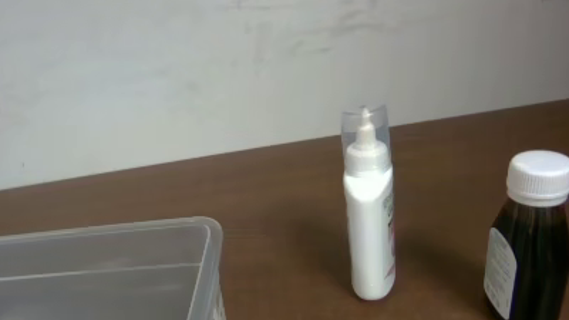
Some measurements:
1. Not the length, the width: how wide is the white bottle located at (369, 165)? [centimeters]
2.9 cm.
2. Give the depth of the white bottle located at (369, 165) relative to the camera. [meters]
0.292 m.
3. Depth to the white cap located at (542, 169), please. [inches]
9.6 in.
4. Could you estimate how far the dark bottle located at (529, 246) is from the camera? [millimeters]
259 mm.
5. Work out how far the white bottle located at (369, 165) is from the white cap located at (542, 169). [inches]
3.6 in.
